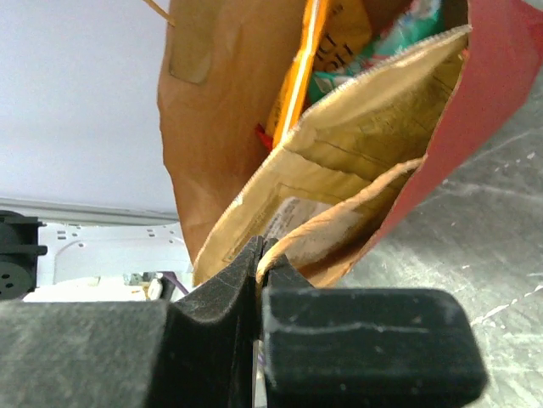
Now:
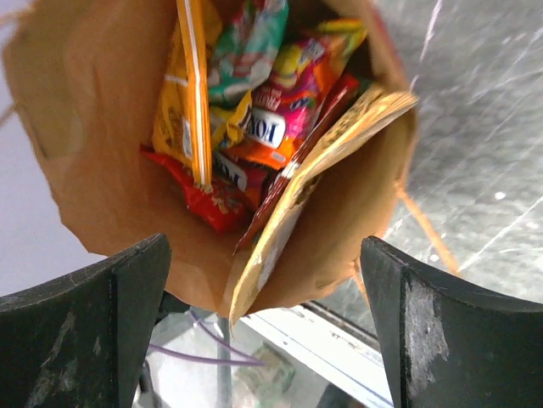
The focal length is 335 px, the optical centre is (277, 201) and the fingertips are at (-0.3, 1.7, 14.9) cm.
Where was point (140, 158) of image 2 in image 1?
[252, 134]
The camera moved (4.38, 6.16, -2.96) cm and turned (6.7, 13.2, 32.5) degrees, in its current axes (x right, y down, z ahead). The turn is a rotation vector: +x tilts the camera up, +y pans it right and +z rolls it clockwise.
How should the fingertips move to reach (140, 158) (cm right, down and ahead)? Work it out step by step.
In image 1: (252, 134)
Lens distortion: small
Corrected for the turn = (252, 134) rotated by (-6.7, -13.2, -32.5) degrees = (153, 216)
Parallax in y = 216 - 158 = 58 px
Pixels from centre = 216 - 201 = 15 px
Depth = (focal length × move down - pixels from centre × move ahead) / parallax = (335 × 6.16 - 15 × (-2.96)) / 58 = (2063.6 - (-44.4)) / 58 = 2108 / 58 = 36.3 cm
Right of the camera ≈ -15.0 cm
Down from the camera ≈ -4.7 cm
Offset = (right, down, depth) - fingertips = (-15.0, -4.7, 36.3) - (-0.3, 1.7, 14.9) = (-14.7, -6.4, 21.4) cm
Between the fingers? no
